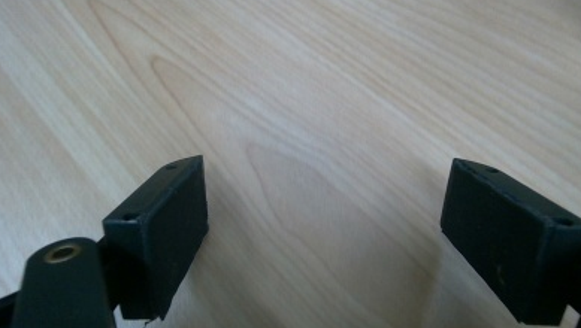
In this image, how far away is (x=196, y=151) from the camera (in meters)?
0.116

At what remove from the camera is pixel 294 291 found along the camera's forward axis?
97 millimetres

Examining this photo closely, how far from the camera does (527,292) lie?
6.3 cm

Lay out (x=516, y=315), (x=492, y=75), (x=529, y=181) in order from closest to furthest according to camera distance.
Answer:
(x=516, y=315), (x=529, y=181), (x=492, y=75)

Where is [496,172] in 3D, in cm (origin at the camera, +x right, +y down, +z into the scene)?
(5.2, 0.2, 8.1)

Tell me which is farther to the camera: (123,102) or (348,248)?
(123,102)

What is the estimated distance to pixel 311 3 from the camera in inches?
6.20

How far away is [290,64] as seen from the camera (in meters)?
0.138

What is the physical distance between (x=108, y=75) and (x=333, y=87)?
0.091 meters

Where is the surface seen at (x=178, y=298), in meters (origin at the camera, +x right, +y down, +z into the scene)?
(-0.032, 0.039, 0.094)

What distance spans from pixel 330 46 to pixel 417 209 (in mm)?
80

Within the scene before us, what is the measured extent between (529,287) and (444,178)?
5.8 cm

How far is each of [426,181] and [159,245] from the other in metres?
0.092

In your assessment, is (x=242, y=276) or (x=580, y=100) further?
(x=580, y=100)

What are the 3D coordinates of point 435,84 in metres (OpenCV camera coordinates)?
(0.062, -0.034, 0.138)

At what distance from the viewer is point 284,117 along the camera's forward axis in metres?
0.125

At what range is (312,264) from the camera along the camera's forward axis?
10.1 centimetres

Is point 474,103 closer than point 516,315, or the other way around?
point 516,315

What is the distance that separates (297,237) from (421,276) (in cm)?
4.0

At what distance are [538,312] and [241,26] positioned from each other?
0.144m

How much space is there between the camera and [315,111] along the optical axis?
0.127 m

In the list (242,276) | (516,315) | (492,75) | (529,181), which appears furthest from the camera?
(492,75)

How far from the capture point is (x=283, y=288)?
0.097 metres
